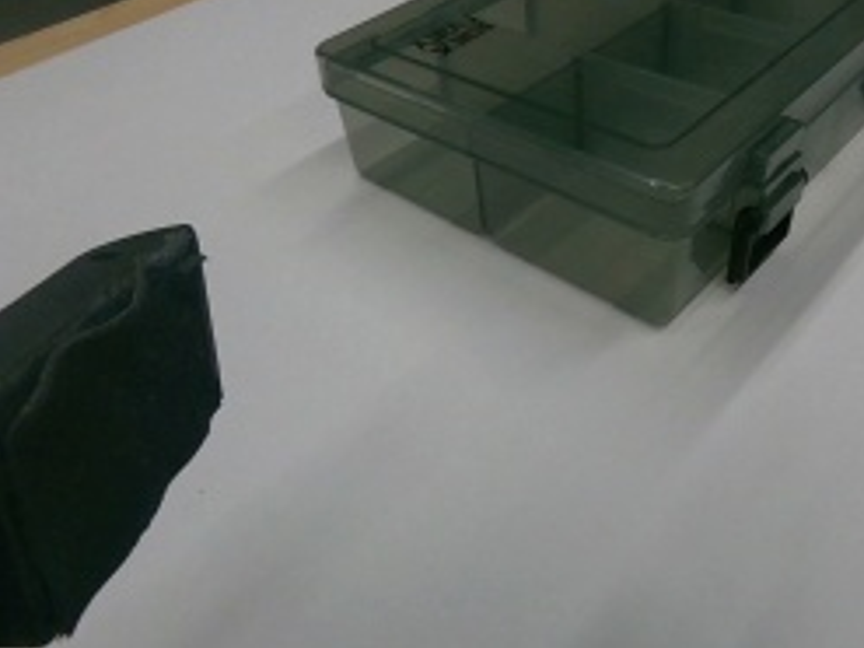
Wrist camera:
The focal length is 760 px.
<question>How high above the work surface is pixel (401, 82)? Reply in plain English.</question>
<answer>Measured up from the work surface, pixel (401, 82) is at 4 cm.</answer>
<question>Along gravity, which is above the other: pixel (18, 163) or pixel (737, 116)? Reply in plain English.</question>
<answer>The one that's higher is pixel (737, 116).</answer>
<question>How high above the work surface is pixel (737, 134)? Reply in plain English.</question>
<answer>Measured up from the work surface, pixel (737, 134) is at 4 cm.</answer>
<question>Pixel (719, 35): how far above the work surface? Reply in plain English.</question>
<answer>Pixel (719, 35) is 4 cm above the work surface.</answer>
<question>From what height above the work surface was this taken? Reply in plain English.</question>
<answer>The lens's height over the work surface is 15 cm.</answer>
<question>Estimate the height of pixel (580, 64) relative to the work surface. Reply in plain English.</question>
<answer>Pixel (580, 64) is 4 cm above the work surface.</answer>
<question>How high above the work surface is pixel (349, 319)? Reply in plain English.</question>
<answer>Measured up from the work surface, pixel (349, 319) is at 0 cm.</answer>
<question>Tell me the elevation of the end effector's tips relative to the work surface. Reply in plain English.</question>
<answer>The tool tip's height over the work surface is 8 cm.</answer>
